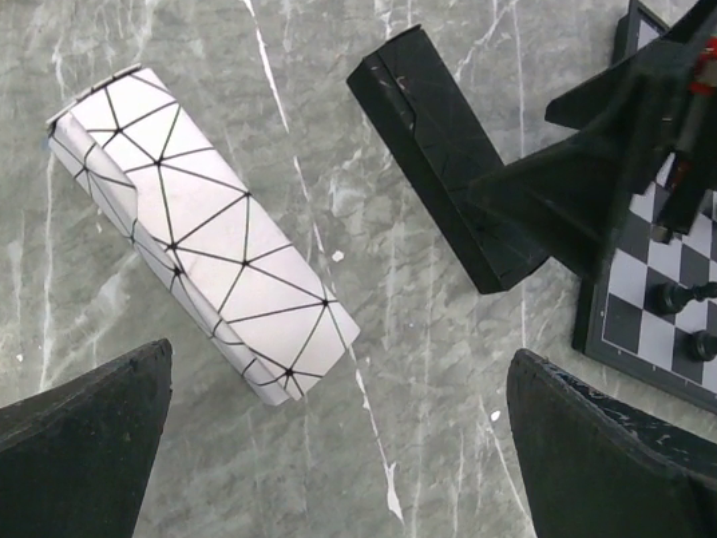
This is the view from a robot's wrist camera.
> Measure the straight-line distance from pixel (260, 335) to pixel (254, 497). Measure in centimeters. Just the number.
8.6
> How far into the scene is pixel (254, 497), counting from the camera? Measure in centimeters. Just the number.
28.1
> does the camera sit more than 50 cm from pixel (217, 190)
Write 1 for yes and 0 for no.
0
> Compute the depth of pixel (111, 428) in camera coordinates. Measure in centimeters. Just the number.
11.2
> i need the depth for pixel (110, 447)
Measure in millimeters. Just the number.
112
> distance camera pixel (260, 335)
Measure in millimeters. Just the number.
259
